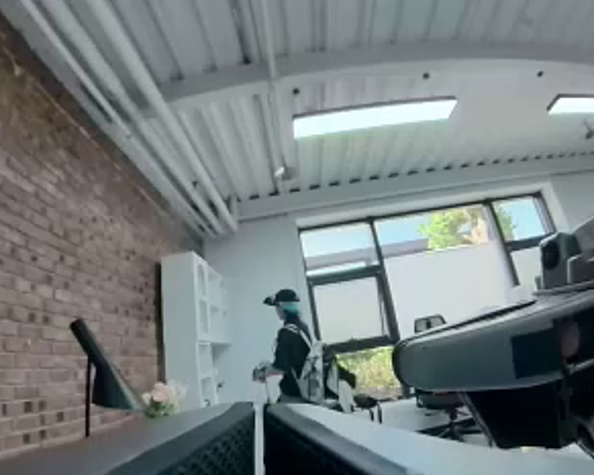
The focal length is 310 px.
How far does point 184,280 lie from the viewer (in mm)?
2125

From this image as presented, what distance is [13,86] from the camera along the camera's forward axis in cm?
93.2

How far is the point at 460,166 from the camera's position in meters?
3.755

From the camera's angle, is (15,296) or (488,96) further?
(488,96)

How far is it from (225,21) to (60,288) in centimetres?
173.0

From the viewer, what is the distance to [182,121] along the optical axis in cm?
224.4

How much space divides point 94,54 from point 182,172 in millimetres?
1163

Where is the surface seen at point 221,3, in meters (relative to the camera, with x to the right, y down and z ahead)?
(-0.390, -1.343, 1.487)

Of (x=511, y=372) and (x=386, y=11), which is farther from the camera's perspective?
(x=386, y=11)

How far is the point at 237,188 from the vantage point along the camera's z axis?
339.8cm

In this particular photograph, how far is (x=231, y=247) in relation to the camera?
3.511m

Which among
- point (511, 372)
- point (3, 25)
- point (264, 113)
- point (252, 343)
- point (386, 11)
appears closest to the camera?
point (511, 372)

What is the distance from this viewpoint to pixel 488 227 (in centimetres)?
392.2

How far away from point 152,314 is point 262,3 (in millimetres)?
2043

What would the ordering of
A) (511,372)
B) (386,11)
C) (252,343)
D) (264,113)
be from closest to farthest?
(511,372) < (386,11) < (264,113) < (252,343)

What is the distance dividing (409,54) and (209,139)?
5.559 ft

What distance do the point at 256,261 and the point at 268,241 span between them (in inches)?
11.12

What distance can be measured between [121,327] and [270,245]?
213.2cm

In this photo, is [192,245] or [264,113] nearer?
[264,113]

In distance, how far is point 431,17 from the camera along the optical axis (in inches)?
69.63

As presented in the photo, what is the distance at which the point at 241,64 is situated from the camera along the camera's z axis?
1918 mm

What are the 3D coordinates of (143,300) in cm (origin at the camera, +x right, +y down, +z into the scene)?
(-104.3, 43.4, 192.1)

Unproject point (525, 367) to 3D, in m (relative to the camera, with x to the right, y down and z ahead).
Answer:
(0.105, 0.057, 0.119)
